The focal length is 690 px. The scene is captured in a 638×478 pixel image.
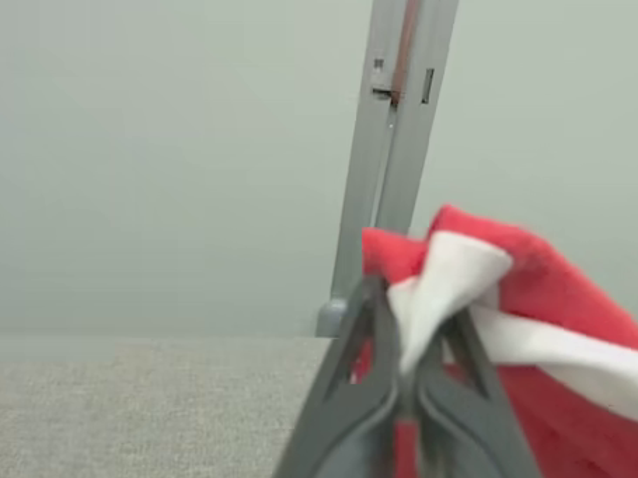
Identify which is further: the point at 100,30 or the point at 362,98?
the point at 362,98

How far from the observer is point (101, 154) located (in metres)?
0.654

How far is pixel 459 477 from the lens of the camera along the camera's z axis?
70mm

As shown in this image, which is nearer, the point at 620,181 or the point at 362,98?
the point at 362,98

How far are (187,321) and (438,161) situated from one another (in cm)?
31.0

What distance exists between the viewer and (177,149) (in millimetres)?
661

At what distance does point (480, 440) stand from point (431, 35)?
0.624 meters

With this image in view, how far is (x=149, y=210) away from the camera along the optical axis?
2.236 ft

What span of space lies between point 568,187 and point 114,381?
0.544 meters

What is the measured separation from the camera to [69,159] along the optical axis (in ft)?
2.141

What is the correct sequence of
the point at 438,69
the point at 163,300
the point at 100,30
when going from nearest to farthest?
the point at 100,30 → the point at 438,69 → the point at 163,300

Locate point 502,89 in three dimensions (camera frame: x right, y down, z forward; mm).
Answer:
(185, -151, 681)

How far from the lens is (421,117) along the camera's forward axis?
2.239 ft

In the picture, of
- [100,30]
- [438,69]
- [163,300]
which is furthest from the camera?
[163,300]

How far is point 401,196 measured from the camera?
71.6cm

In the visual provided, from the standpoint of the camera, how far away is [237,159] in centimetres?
67.4

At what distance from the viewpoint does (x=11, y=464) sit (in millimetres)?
303

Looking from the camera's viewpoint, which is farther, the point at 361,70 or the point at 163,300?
the point at 163,300

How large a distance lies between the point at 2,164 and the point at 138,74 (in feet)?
0.487

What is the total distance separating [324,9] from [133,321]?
36.5cm

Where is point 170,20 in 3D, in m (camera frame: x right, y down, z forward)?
(-0.128, -0.190, 0.614)

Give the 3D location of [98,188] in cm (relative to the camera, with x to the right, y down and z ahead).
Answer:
(-20.5, -4.7, 66.7)

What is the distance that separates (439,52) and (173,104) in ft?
0.836
